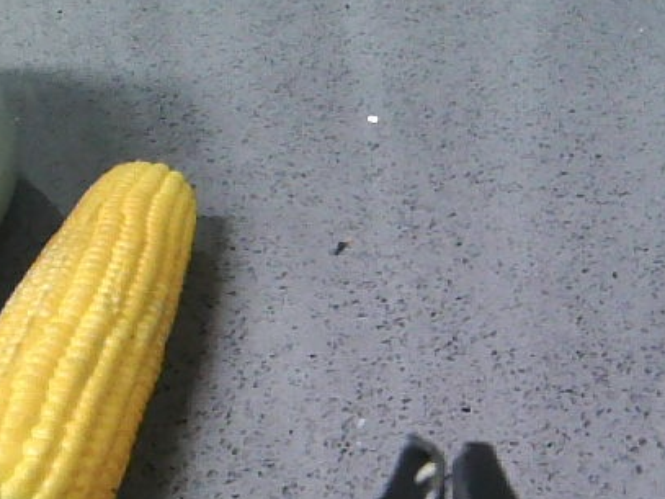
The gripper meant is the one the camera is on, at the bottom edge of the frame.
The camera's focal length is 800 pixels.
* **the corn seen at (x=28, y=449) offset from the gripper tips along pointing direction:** 87 mm
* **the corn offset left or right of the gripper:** left: 111 mm
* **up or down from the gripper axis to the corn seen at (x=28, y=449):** down
